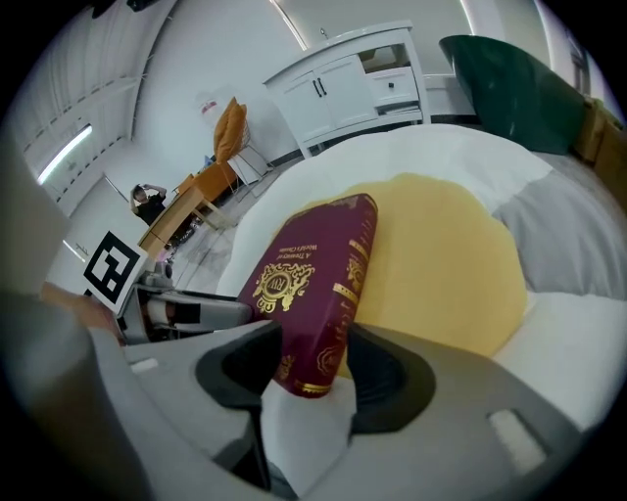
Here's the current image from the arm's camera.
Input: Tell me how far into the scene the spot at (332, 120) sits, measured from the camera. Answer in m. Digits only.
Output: 0.820
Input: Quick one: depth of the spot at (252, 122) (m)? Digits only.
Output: 1.300
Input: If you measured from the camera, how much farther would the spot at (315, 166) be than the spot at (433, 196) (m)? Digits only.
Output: 0.246
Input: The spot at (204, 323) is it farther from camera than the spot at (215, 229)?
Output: No
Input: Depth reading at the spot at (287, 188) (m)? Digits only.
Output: 0.434
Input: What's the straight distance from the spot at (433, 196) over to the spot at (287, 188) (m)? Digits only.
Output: 0.385
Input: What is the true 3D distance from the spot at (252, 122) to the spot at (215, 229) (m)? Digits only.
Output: 1.303
